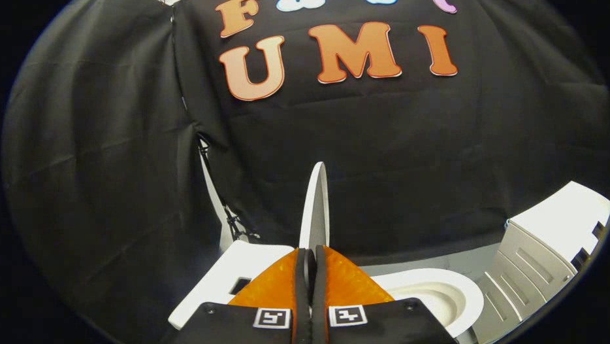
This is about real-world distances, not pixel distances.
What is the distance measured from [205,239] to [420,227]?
49.14 inches

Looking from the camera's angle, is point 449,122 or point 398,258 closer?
point 449,122

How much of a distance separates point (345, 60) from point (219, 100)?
708 millimetres

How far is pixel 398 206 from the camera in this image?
108.9cm

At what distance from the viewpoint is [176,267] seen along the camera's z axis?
799 millimetres

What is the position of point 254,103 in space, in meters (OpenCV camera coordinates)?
(-0.260, -0.396, 1.018)

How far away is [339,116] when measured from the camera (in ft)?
3.165

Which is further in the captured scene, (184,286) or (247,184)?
(247,184)

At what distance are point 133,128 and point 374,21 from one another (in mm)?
1262

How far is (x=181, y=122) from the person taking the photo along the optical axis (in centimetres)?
95.4

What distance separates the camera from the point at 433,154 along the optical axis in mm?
941

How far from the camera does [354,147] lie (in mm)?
1008

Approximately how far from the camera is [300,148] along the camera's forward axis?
1066 millimetres

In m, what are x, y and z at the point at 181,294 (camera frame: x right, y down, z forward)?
(-0.621, 0.711, 0.767)

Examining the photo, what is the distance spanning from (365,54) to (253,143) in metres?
0.772

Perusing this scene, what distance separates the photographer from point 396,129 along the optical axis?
3.068 ft

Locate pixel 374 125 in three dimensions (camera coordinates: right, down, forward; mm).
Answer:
(327, -247, 949)

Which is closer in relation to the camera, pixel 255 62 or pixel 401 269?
pixel 255 62

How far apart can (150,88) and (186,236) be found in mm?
848

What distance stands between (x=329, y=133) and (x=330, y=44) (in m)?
0.507

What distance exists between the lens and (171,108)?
882mm
